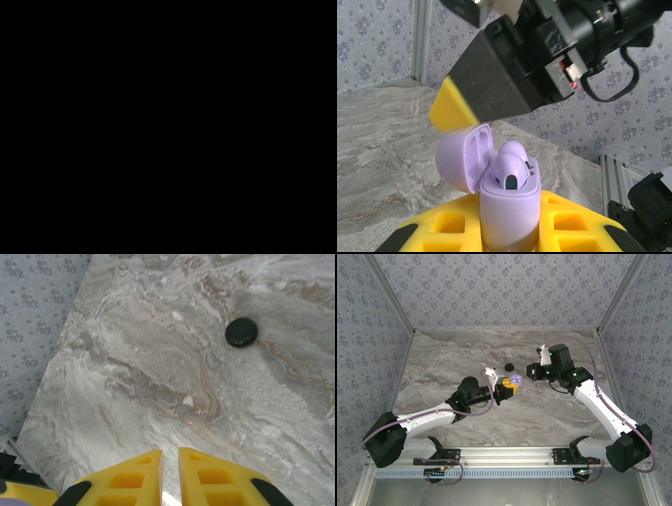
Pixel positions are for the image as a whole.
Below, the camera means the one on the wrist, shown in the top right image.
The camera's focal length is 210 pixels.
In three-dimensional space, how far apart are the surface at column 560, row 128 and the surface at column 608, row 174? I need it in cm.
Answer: About 20.0 centimetres apart.
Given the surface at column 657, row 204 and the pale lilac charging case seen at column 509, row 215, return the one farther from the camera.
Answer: Probably the surface at column 657, row 204.
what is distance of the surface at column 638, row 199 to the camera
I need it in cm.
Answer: Looks like 33.6 centimetres.
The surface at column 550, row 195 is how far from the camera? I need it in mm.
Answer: Its depth is about 84 millimetres.
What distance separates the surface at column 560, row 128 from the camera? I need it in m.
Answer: Roughly 0.688 metres.
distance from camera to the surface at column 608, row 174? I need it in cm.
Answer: Somewhere near 57.8 centimetres.
